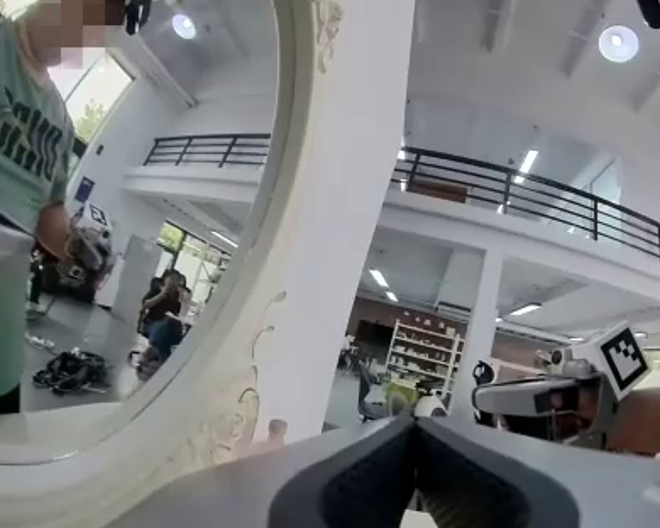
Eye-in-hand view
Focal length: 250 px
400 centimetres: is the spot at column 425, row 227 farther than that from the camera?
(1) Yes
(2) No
(2) No
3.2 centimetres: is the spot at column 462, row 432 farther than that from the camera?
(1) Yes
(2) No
(1) Yes
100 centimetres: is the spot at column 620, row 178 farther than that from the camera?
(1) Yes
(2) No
(1) Yes
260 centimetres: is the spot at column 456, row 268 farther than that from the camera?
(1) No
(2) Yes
(2) Yes
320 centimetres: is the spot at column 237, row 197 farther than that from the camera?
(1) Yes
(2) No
(1) Yes
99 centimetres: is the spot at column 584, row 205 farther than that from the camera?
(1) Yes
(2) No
(1) Yes
